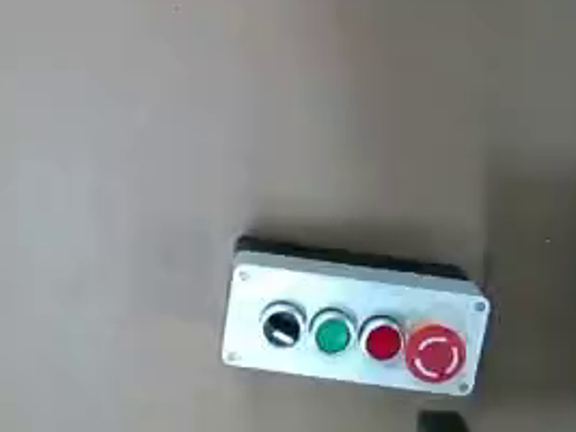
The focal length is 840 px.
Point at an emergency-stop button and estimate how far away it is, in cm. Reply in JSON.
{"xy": [432, 348], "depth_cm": 53.5}
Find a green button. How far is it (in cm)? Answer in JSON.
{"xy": [333, 335], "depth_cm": 54.5}
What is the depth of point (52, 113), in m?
0.597
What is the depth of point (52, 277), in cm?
61.9
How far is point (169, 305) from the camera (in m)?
0.622
